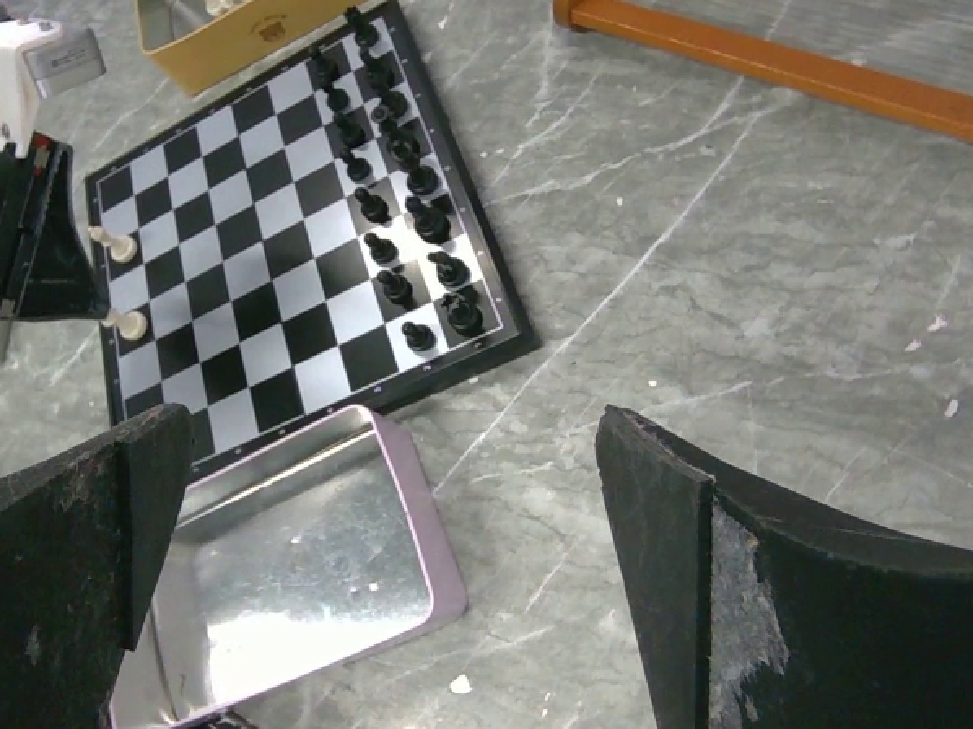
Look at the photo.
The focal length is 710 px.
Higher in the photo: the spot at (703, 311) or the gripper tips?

The spot at (703, 311) is higher in the photo.

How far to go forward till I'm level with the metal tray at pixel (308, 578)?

About 2.7 inches.

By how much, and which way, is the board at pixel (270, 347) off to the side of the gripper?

Around 3.5 inches left.

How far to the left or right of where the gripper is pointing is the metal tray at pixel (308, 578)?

Estimate: 2.3 inches left.

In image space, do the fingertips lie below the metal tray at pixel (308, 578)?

No.

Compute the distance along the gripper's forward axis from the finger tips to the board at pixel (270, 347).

Around 7.7 inches to go.

